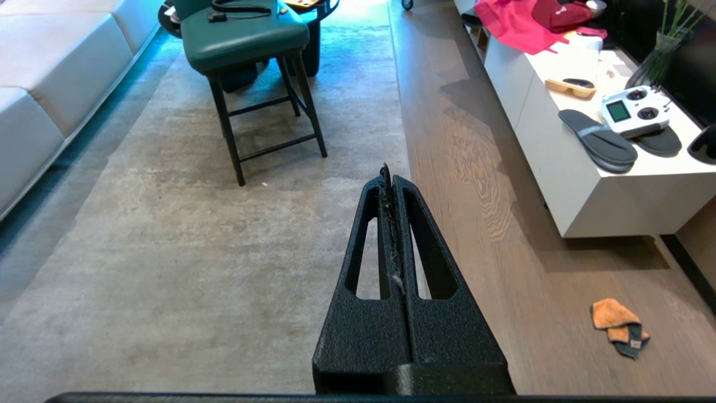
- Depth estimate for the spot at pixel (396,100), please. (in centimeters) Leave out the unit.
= 198.4
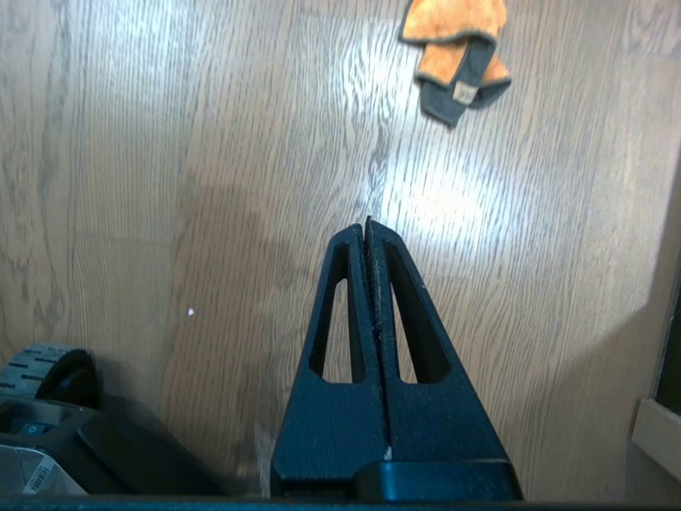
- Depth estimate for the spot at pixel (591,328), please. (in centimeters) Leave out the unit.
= 58.7
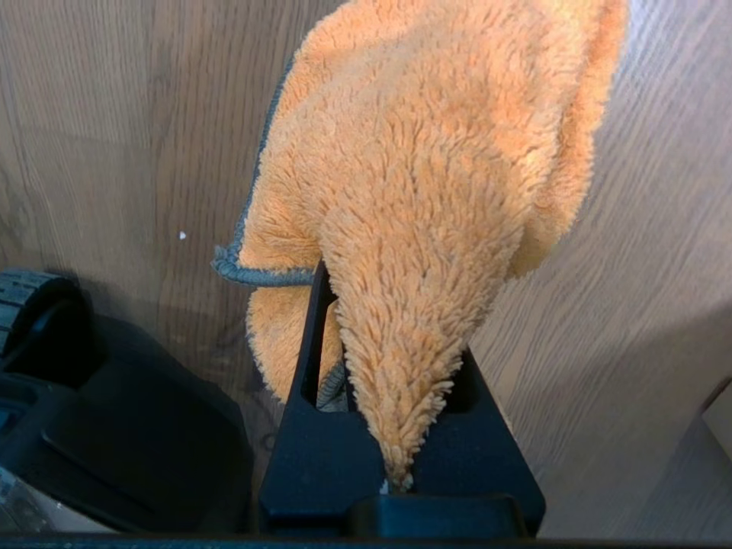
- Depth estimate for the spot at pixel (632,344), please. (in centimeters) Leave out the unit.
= 53.2
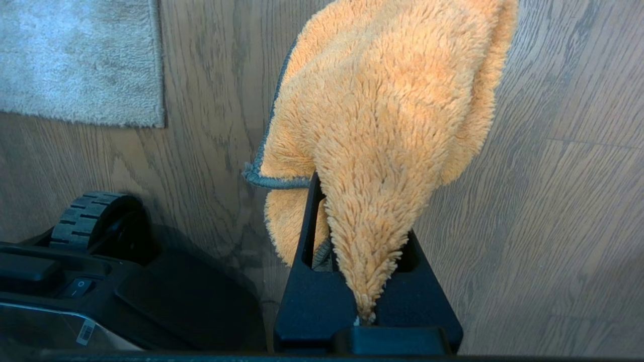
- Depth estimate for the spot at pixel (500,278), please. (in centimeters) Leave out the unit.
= 55.1
